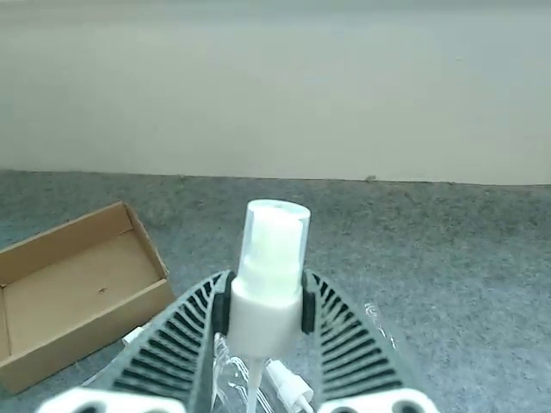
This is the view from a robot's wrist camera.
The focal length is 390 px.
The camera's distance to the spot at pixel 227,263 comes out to 41.8 cm.
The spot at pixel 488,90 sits 40.9 cm from the camera.
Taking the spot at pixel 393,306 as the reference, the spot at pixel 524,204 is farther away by 8.5 cm.
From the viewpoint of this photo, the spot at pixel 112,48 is 44.7 cm away.
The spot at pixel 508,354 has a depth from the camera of 31.6 cm.
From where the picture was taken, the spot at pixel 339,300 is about 11.2 cm away.
